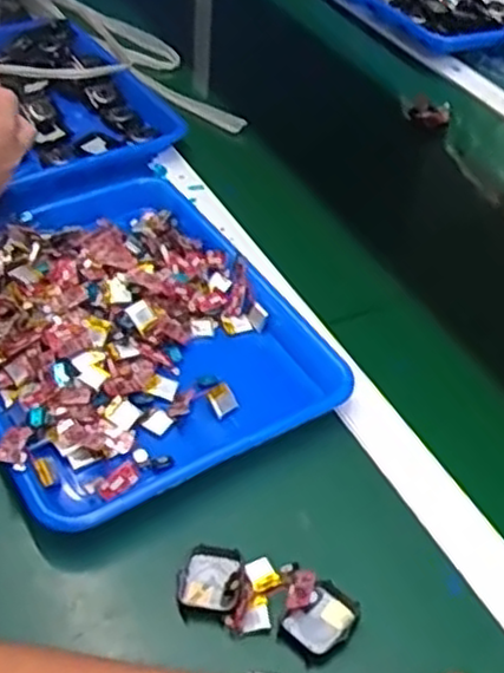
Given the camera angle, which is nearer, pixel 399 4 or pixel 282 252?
pixel 282 252

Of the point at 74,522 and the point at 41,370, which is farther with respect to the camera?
the point at 41,370

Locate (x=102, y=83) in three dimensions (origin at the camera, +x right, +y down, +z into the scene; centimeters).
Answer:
(-16.5, -27.8, 90.2)

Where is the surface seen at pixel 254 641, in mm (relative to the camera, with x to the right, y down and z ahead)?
(2, 180, 490)

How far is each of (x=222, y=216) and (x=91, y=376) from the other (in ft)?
0.849

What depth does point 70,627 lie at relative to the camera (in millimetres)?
490

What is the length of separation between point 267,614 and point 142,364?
21.6 centimetres

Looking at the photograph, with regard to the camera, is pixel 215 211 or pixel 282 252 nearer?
pixel 215 211

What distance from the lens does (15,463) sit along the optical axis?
21.17 inches

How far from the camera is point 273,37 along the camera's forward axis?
1.470 m

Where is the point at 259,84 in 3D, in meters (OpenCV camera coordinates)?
(0.013, -0.474, 1.533)

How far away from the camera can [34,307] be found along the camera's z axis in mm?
630

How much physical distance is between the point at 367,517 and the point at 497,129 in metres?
0.881

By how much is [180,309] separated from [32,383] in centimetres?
13.2

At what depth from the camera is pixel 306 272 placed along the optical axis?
962 mm

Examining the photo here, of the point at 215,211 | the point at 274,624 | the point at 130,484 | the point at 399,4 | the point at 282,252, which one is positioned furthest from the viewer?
the point at 399,4

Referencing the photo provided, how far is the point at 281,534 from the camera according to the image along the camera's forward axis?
541 millimetres

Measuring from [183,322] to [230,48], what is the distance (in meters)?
1.002

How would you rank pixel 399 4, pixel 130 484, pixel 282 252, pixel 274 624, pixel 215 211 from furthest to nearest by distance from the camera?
pixel 399 4, pixel 282 252, pixel 215 211, pixel 130 484, pixel 274 624

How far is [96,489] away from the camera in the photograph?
54.8 cm

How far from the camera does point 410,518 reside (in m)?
0.539

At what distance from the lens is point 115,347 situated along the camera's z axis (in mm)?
625

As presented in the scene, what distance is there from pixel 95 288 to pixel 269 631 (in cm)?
29.7
